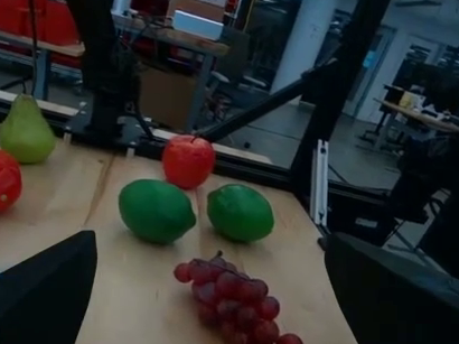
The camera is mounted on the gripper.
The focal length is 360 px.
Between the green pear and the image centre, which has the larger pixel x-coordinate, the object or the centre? the centre
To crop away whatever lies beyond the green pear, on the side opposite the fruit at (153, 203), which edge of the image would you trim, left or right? left
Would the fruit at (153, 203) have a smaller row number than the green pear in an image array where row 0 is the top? no
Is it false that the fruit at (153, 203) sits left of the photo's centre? no
